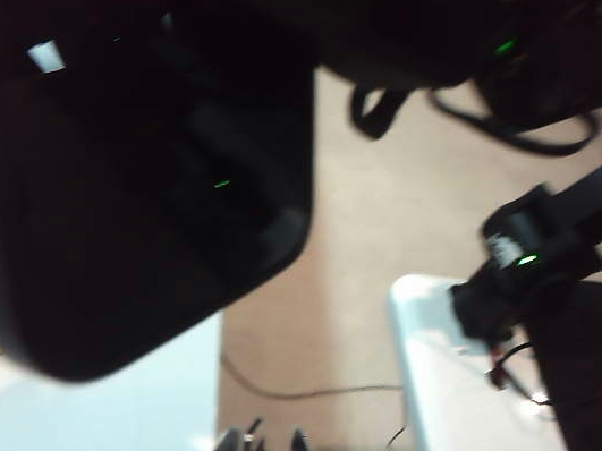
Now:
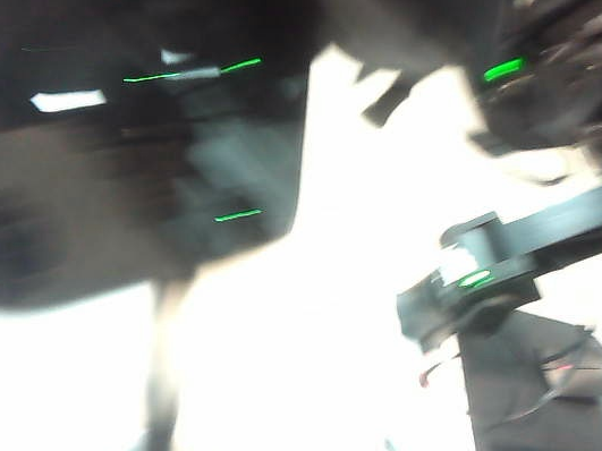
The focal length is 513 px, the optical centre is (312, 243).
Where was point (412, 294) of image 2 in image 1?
[470, 287]
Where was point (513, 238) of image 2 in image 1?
[559, 212]
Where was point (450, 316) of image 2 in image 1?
[513, 302]
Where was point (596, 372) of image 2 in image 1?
out of view
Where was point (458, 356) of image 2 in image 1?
[532, 340]
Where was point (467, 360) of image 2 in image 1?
[542, 343]
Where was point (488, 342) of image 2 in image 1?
[561, 321]
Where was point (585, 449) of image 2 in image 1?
out of view
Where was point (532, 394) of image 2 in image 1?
out of view
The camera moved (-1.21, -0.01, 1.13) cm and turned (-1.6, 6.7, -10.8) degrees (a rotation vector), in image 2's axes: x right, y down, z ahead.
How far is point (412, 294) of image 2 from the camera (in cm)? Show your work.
Same point in image 1: (470, 287)
Lens distortion: small
With the camera's turn undone = (470, 287) rotated by (1.6, -6.7, 10.8) degrees = (397, 294)
Parallax in x = 397 − 412 = -15 px
Pixels from centre = 397 − 312 = 85 px
Depth = (focal length × move right − pixels from centre × move ahead) / parallax = (513 × (-1.21) − 85 × 1.13) / (-15) = (-620.73 − 96.05) / (-15) = -716.78 / (-15) = 47.8 cm
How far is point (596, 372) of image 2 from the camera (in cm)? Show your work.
Same point in image 1: out of view, so can't triangulate
Estimated depth ≈ 63.5 cm
